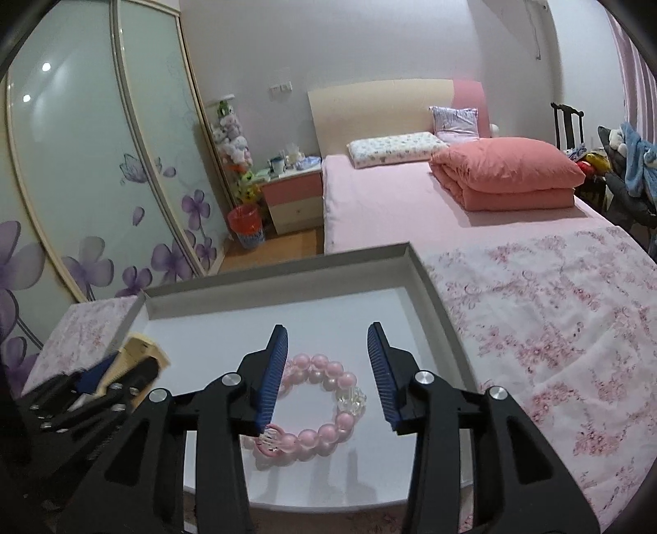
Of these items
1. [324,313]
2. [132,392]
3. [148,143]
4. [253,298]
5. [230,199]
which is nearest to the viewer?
[132,392]

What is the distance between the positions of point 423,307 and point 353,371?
7.8 cm

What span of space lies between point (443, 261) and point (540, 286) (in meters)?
0.11

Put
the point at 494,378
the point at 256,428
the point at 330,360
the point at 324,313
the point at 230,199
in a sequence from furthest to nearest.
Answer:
the point at 230,199, the point at 324,313, the point at 330,360, the point at 494,378, the point at 256,428

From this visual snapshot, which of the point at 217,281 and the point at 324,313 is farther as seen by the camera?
the point at 217,281

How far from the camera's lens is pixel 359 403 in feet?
0.48

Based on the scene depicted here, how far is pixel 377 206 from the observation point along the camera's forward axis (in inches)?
42.05

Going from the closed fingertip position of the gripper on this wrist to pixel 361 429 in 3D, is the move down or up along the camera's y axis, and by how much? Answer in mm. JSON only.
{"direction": "down", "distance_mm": 67}

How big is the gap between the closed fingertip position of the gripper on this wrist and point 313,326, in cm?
9.0

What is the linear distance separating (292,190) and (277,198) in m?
0.13

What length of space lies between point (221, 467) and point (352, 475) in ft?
0.36

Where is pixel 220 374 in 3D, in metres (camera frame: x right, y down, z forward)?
(-0.093, 0.092, 0.190)

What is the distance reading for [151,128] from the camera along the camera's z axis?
1067 millimetres

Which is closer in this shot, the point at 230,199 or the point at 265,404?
the point at 265,404

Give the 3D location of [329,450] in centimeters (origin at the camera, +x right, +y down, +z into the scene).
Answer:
(0.0, 11.3, 12.7)

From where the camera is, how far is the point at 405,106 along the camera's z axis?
5.218 ft

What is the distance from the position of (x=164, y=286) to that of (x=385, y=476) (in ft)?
0.97

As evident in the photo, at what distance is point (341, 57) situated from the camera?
4.718 ft

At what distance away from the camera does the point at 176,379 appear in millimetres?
189

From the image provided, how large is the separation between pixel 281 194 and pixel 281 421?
1762mm

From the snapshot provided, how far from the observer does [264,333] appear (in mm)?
220

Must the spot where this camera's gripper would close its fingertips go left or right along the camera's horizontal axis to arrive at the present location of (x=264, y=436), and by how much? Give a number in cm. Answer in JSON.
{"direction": "left", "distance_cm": 4.2}

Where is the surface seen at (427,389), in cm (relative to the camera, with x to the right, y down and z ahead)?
(3.1, 3.9, 6.9)

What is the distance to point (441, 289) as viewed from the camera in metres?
0.22

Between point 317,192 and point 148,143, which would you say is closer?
point 148,143

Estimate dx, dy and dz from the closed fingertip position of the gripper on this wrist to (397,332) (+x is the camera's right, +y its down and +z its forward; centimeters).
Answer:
(5.4, 1.6, 6.3)

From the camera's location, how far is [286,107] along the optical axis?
1.68 metres
